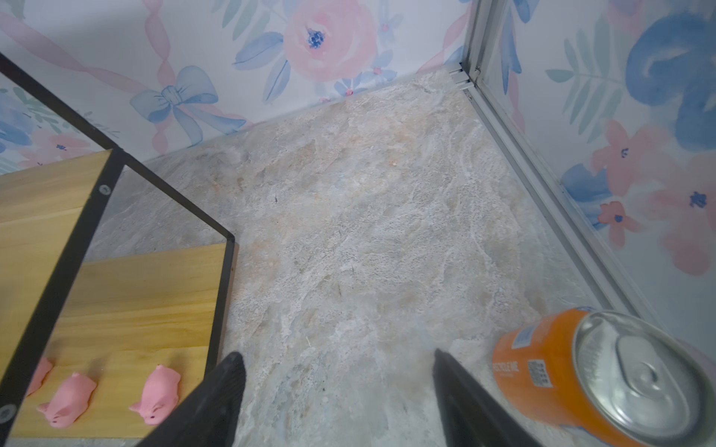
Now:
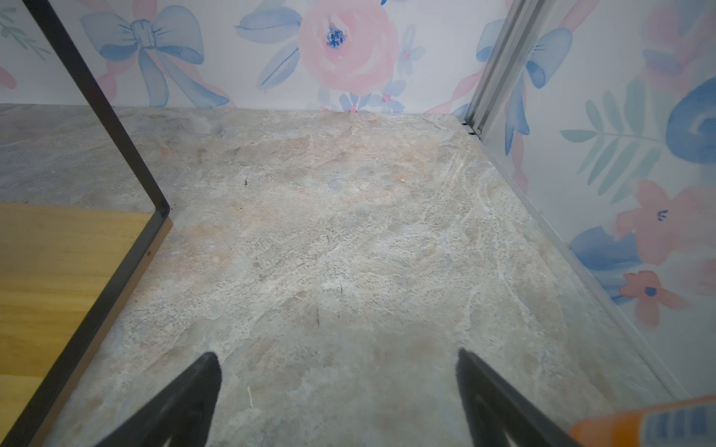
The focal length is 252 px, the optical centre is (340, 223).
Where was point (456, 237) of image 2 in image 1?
[438, 209]
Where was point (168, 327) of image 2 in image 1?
[256, 311]
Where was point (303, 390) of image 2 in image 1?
[336, 335]
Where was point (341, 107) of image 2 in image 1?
[338, 93]
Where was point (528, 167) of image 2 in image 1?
[523, 106]
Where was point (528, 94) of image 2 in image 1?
[516, 29]
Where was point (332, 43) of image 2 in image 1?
[314, 44]
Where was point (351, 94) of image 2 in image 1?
[343, 79]
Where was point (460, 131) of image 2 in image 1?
[450, 89]
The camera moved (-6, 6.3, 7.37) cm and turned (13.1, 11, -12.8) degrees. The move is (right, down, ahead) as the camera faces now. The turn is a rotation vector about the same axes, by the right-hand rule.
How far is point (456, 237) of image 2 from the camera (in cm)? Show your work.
Same point in image 1: (438, 209)
Lens distortion: small
Without the rotation = (438, 209) rotated by (-13.1, -11, 12.8) degrees = (382, 282)
Shift in x = 382 − 456 = -74 px
Pixels from centre = 382 − 340 = 42 px
Depth = (focal length × move right − pixels from centre × move ahead) / shift = (252 × (-6) − 42 × 7.37) / (-74) = (-1512 − 309.54) / (-74) = -1821.54 / (-74) = 24.6 cm
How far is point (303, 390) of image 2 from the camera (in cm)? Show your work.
Same point in image 1: (336, 335)
Lens distortion: small, but non-square pixels can throw off triangulation
Estimated depth ≈ 15.7 cm
